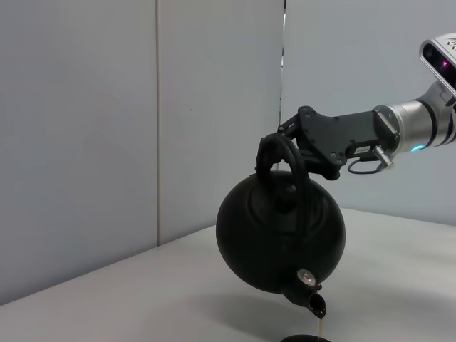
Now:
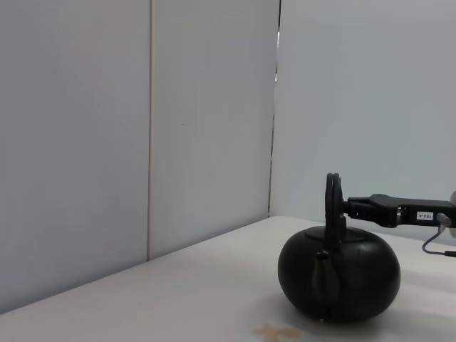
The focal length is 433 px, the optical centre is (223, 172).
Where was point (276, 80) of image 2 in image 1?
[282, 63]
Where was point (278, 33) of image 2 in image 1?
[284, 15]
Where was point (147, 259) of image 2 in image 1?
[158, 244]
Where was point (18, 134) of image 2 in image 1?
[29, 123]
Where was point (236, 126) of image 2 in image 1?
[243, 111]
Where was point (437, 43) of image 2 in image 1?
[444, 22]
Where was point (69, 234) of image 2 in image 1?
[81, 221]
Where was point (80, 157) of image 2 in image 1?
[89, 144]
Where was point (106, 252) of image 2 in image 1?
[118, 238]
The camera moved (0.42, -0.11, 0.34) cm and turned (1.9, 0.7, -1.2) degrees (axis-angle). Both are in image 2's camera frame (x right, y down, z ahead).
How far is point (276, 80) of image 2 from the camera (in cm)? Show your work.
Same point in image 1: (282, 63)
Lens distortion: small
Corrected for the turn = (282, 63) rotated by (-1.9, -0.7, 1.2) degrees = (278, 79)
Shift in x = 278 - 276 = 2 px, too small to triangulate
Depth by eye ≈ 95.3 cm
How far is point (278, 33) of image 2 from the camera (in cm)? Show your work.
Same point in image 1: (284, 15)
Lens distortion: small
Corrected for the turn = (284, 15) rotated by (-1.9, -0.7, 1.2) degrees = (281, 33)
Shift in x = 281 - 278 = 3 px, too small to triangulate
Depth by eye ≈ 94.1 cm
